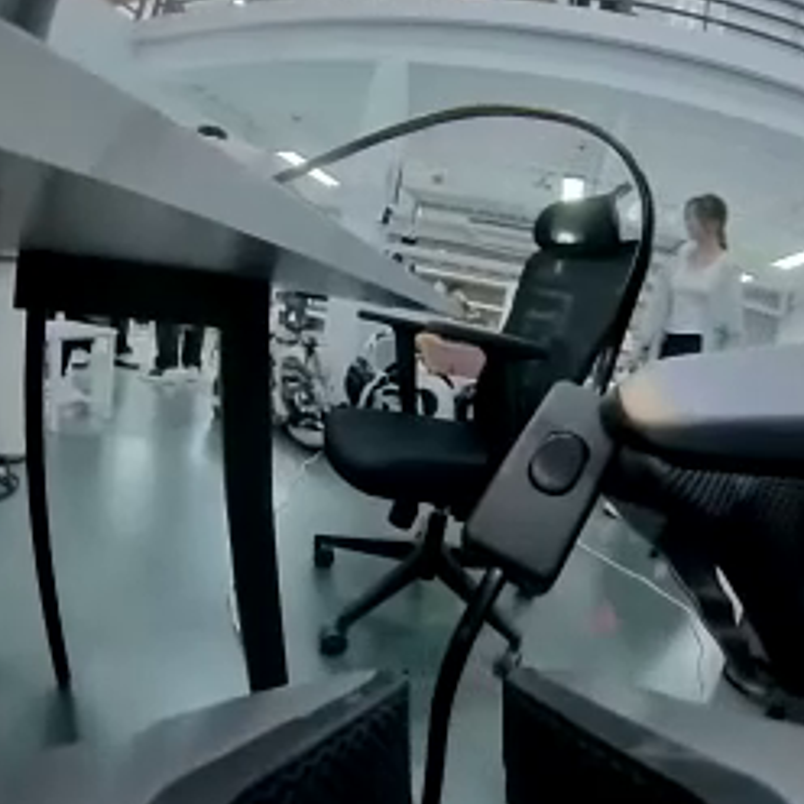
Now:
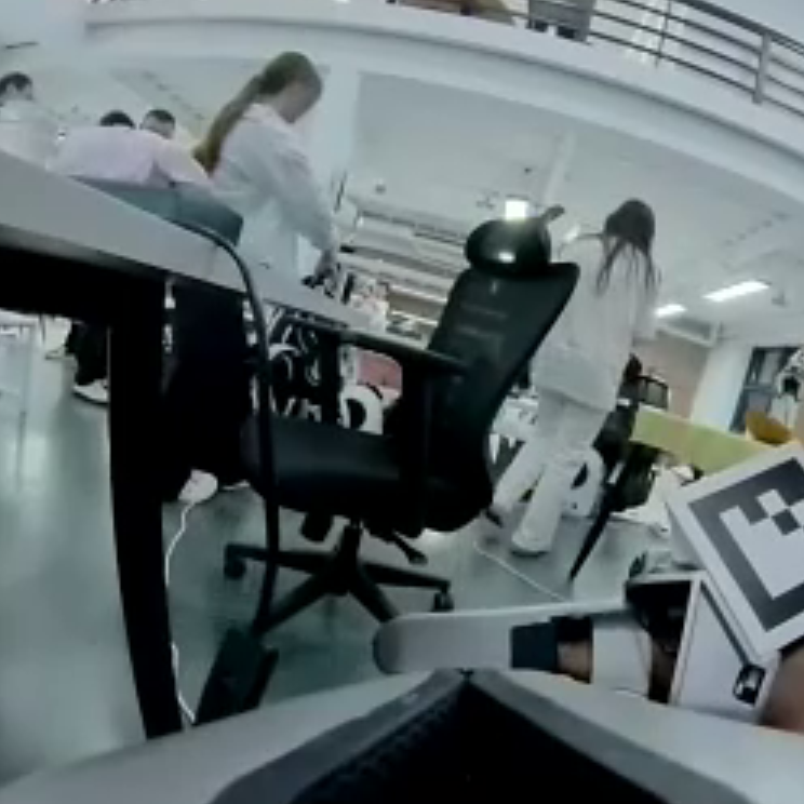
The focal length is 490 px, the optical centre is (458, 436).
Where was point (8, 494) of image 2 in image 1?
[101, 497]
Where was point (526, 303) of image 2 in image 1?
[594, 282]
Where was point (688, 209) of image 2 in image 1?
[750, 176]
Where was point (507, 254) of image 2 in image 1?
[572, 234]
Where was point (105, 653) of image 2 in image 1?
[205, 642]
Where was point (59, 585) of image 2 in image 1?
[157, 579]
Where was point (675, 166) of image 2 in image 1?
[732, 133]
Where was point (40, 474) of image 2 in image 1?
[134, 476]
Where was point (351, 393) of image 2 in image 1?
[423, 383]
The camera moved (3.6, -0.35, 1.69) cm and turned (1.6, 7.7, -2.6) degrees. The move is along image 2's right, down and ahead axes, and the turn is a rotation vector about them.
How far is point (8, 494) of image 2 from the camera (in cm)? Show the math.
In image 1: (101, 497)
Lens distortion: too large to triangulate
Depth by eye: about 120.9 cm
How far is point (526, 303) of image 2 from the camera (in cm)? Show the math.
In image 1: (594, 282)
Lens distortion: small
With the camera's turn undone = (594, 282) rotated by (-1.6, -7.7, 2.6) degrees = (531, 306)
Parallax in x = 531 - 526 = 5 px, too small to triangulate
Depth by eye: about 113.3 cm
